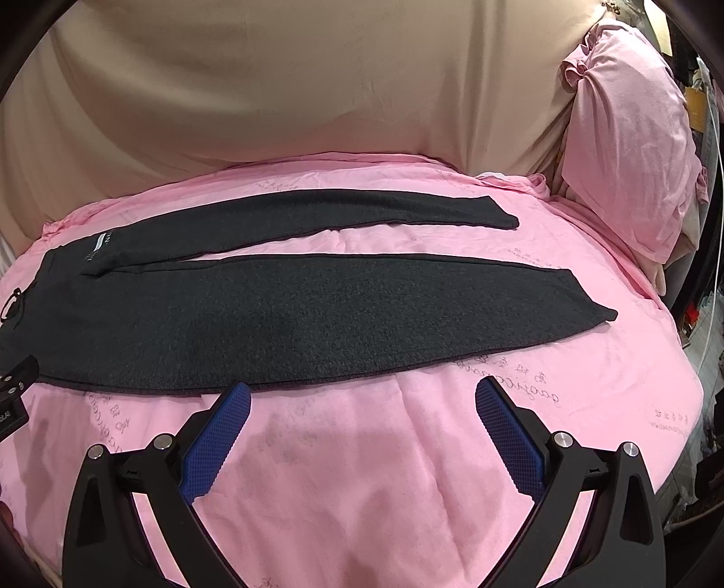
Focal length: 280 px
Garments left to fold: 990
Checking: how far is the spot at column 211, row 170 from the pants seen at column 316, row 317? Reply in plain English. Straight-line distance, the spot at column 211, row 170 to the pants seen at column 316, row 317: 51.4 cm.
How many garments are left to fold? 990 garments
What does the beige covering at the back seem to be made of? Fabric
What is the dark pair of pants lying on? The dark pants are lying on a pink sheet.
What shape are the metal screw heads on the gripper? Round
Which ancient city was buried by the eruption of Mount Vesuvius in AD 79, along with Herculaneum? The Roman city of Pompeii was buried along with Herculaneum.
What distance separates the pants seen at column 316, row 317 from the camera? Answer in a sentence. The camera sees the pants seen at column 316, row 317 at a depth of 23.5 cm.
